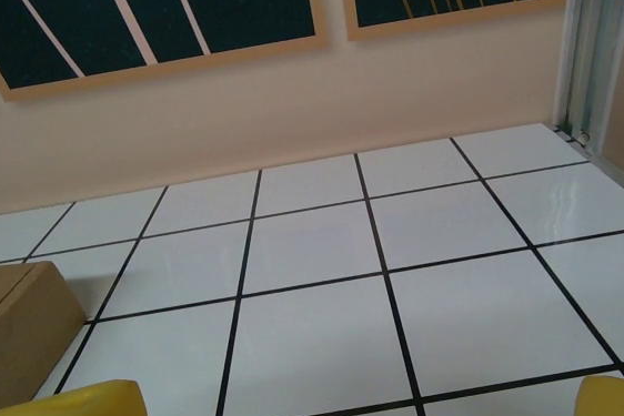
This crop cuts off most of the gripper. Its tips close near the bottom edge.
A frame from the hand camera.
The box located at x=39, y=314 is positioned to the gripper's left.
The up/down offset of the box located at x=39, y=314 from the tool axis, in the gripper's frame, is 3.2 inches down.
